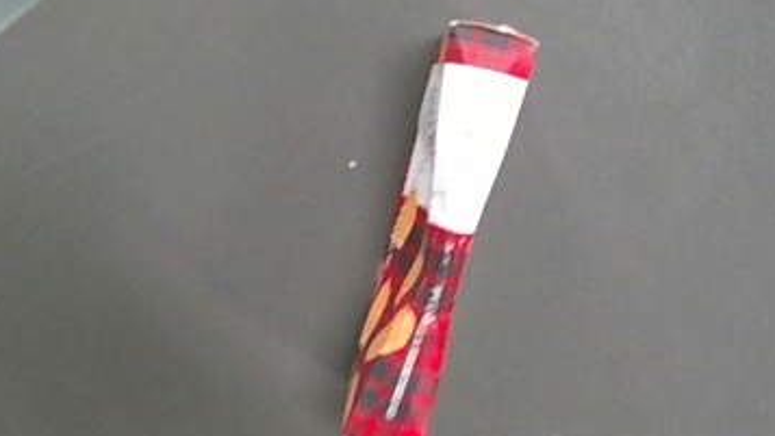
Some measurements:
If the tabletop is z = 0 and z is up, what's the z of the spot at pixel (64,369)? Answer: Approximately 0.0 centimetres.
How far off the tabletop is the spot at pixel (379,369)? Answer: Approximately 10.3 centimetres.
